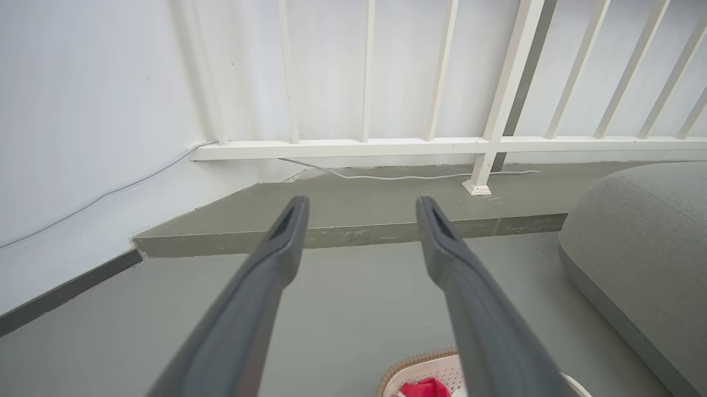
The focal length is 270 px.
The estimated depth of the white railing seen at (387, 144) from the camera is 0.769 m.
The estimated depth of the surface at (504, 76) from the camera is 0.730 m.
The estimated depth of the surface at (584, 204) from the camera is 0.591 m.
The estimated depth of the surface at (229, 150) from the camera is 0.725 m.
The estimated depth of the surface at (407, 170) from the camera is 1.034 m.
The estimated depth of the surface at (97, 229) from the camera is 0.616 m.
